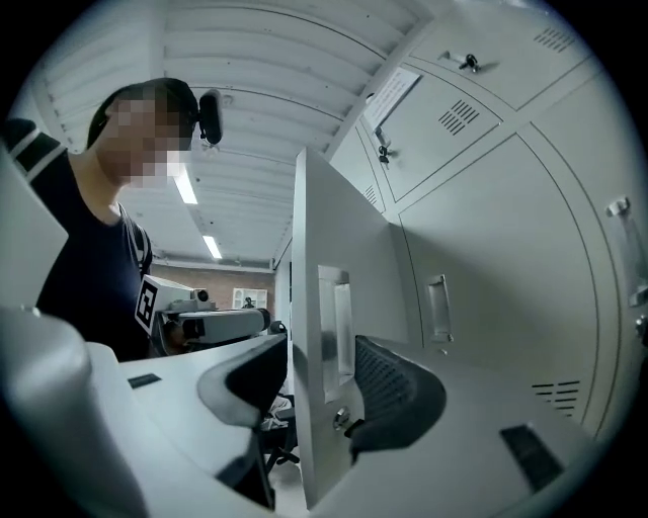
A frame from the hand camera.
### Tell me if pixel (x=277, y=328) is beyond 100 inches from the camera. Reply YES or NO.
NO

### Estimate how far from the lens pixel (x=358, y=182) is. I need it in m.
It's 0.432 metres away.

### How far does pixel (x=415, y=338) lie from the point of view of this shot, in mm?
Close to 231 millimetres.

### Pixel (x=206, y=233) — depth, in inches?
The depth is 110.9 inches.

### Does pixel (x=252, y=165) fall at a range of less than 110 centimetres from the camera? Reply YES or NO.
NO

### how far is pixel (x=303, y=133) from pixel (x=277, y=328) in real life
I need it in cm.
Around 244.4 centimetres, point to point.

